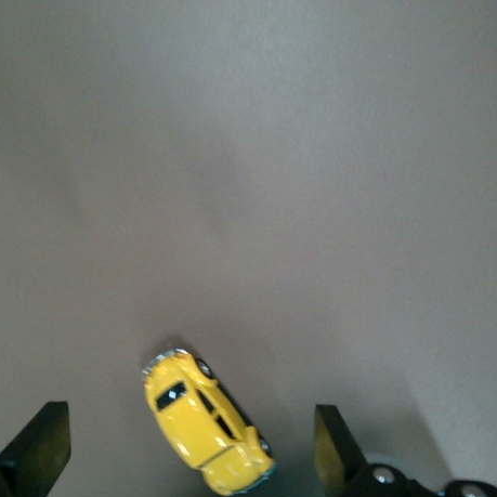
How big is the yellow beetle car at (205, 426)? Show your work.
Real span ~ 10.7 cm
Opposite edges: (153, 360), (252, 486)
Span in the image = sqrt((252 - 153)**2 + (486 - 360)**2) = 160 px
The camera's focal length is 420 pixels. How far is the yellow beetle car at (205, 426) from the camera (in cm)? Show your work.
Depth = focal length * real span / span in the image = 420 * 10.7 / 160 = 28.1 cm
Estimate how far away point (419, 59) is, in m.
0.261
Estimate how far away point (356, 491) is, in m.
0.099
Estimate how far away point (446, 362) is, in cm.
27.6
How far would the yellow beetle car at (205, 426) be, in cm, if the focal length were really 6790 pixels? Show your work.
Depth = focal length * real span / span in the image = 6790 * 10.7 / 160 = 454.1 cm
